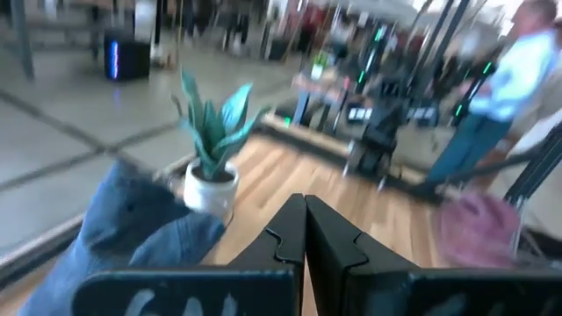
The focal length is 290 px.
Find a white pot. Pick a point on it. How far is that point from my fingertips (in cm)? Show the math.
Where the fingertips would meet: at (309, 210), depth ≈ 11.0 cm
White pot: at (207, 196), depth ≈ 49.7 cm
Ahead = object depth - fingertip depth = 49.7 - 11.0 = 38.7 cm
Right of the fingertips ≈ -14.2 cm
Down from the fingertips ≈ 4.3 cm
Total distance = √(ahead² + right² + down²) = √(38.7² + (-14.2)² + 4.3²) = 41.4 cm
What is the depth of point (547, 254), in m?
0.71
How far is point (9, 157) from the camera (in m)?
1.61
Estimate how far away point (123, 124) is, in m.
2.24
